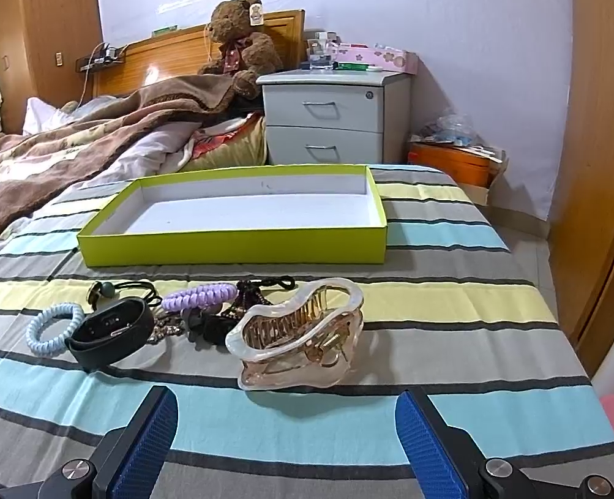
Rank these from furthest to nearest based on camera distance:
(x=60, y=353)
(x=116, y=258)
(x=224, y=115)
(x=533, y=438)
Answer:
(x=224, y=115) → (x=116, y=258) → (x=60, y=353) → (x=533, y=438)

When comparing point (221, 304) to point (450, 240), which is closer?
point (221, 304)

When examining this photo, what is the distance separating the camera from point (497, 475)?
65 mm

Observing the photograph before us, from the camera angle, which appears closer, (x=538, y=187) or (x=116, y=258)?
(x=116, y=258)

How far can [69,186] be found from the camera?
697 millimetres

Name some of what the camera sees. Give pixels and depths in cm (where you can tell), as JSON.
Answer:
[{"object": "light blue coil band", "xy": [54, 327]}, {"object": "black wristband", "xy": [111, 332]}, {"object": "purple coil band", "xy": [198, 299]}, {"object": "empty lime-green box", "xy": [224, 247], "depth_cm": 29.9}]

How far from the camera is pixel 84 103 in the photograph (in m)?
1.94

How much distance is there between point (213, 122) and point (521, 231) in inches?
49.14

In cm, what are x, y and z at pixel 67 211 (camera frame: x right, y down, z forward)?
(-33.3, -6.3, 45.0)

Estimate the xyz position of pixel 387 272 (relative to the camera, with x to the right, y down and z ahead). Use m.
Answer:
(0.063, 0.017, 0.291)

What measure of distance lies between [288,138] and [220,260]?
936 millimetres

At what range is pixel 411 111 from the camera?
1386mm

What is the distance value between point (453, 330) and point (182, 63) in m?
1.90

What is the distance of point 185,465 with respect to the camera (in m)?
0.15

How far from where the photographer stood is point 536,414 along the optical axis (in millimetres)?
168

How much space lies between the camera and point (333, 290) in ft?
0.82

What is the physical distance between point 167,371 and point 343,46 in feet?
4.45

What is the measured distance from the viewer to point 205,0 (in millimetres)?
1537
